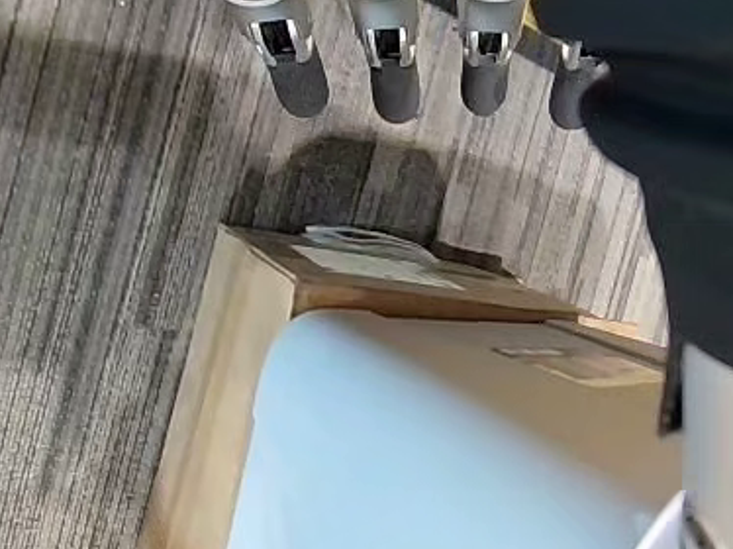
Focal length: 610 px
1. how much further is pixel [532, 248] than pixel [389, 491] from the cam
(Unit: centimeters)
52.1 cm
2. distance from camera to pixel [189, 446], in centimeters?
52.1 cm
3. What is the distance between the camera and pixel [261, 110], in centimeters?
55.5 cm
